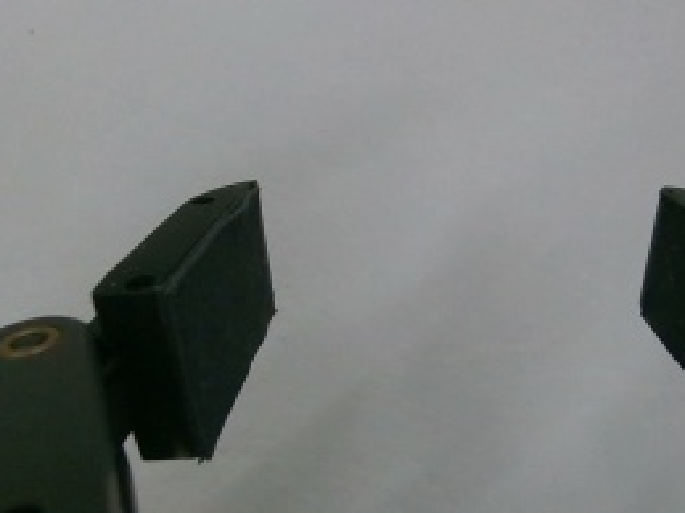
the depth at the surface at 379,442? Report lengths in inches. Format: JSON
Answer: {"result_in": 5.8}
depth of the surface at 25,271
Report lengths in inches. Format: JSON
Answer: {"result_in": 7.0}
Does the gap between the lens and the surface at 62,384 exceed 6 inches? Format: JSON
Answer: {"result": false}
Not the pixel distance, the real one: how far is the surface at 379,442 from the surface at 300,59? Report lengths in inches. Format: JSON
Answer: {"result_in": 5.5}
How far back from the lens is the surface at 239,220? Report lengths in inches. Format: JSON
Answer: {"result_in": 4.0}
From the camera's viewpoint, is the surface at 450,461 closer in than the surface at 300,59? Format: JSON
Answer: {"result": true}
